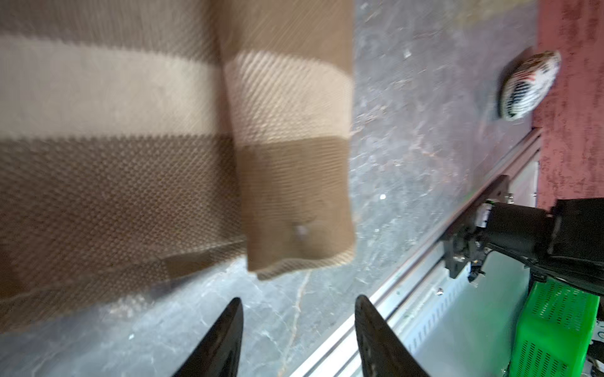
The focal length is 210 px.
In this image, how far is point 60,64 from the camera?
0.080 m

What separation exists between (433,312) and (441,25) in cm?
32.4

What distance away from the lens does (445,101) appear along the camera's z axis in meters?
0.242

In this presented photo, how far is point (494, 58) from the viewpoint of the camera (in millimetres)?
295

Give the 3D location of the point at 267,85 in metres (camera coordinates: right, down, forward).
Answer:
(-0.013, -0.040, 0.089)

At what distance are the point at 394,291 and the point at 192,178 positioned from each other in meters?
0.232

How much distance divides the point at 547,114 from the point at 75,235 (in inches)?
28.38

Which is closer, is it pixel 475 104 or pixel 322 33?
pixel 322 33

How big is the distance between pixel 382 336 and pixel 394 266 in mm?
178

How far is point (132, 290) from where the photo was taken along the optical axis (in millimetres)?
105

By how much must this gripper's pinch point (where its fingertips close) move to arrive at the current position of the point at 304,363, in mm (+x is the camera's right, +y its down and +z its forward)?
(4, 88, 80)

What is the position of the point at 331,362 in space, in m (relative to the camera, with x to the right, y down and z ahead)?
(0.028, 0.150, 0.192)

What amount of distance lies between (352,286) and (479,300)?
1.123ft

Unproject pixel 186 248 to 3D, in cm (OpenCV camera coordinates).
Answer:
(-5.9, 3.1, 11.0)

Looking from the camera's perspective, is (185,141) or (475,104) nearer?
(185,141)

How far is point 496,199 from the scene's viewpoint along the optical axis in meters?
0.334

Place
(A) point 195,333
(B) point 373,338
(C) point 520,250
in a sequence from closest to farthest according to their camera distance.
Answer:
(B) point 373,338, (A) point 195,333, (C) point 520,250

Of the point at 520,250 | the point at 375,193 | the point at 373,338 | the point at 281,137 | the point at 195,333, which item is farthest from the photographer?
the point at 520,250

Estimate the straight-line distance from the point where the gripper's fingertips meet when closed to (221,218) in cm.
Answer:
5.9

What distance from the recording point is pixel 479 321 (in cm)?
39.1

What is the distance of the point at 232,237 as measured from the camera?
0.122 metres

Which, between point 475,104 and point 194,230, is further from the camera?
point 475,104

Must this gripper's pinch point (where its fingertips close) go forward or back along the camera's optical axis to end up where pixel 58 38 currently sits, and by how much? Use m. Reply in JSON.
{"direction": "back", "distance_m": 0.018}

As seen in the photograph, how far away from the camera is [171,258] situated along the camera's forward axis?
0.111 meters

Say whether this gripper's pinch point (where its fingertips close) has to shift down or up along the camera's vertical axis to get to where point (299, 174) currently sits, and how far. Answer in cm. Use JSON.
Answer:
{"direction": "up", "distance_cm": 5.6}

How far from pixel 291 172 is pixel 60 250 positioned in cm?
9.8

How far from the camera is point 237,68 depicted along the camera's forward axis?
86 millimetres
